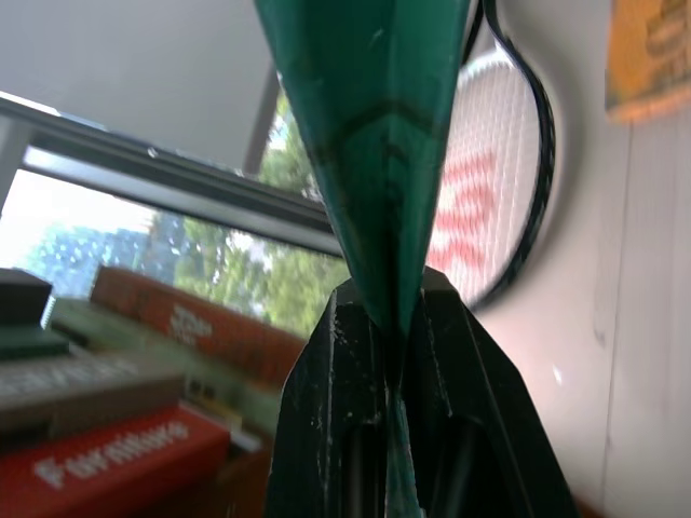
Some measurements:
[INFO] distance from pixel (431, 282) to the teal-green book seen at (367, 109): 3.1 cm
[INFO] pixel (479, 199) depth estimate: 40.2 cm
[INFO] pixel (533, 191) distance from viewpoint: 35.5 cm
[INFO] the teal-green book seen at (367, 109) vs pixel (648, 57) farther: pixel (648, 57)
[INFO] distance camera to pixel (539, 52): 39.4 cm
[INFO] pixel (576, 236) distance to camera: 32.5 cm
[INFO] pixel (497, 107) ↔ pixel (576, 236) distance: 15.7 cm
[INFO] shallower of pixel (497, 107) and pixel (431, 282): pixel (431, 282)
